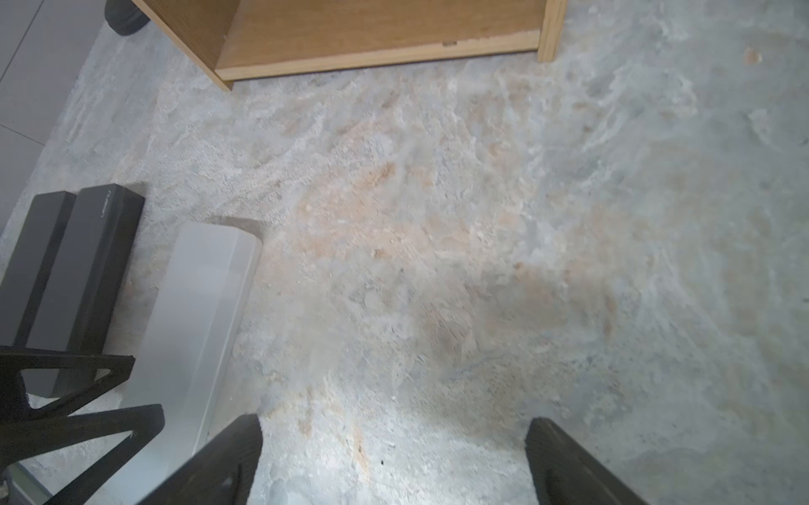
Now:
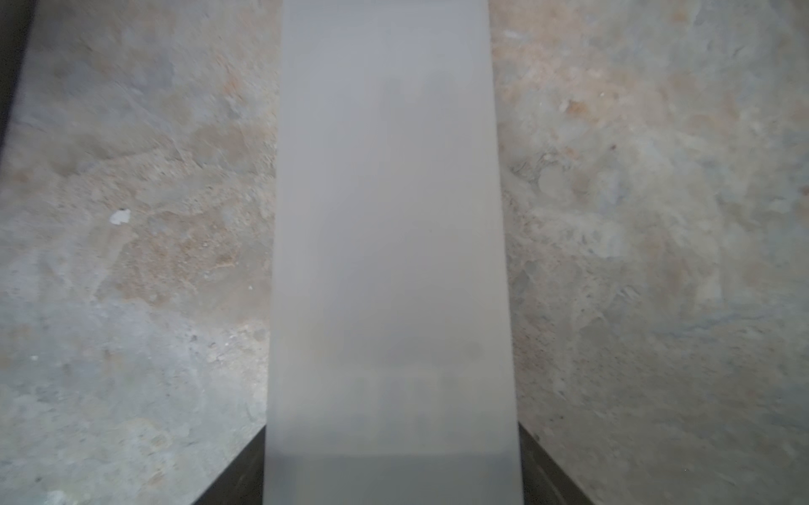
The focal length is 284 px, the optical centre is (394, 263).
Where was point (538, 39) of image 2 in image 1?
[356, 219]
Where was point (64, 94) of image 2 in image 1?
[146, 315]
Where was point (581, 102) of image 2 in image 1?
[381, 249]
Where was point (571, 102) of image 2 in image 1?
[376, 250]
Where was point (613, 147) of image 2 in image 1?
[401, 270]
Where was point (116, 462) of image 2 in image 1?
out of view
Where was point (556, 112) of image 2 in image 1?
[369, 258]
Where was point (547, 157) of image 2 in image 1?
[367, 285]
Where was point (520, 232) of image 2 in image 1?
[358, 335]
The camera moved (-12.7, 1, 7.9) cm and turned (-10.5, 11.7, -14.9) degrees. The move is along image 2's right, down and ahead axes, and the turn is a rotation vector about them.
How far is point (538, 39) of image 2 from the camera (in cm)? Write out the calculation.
In image 1: (356, 219)
Lens distortion: small, but non-square pixels can throw off triangulation
Estimated depth: about 13.0 cm
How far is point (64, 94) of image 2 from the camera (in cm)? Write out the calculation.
In image 1: (146, 315)
Lens distortion: small, but non-square pixels can throw off triangulation
Estimated depth: about 14.0 cm
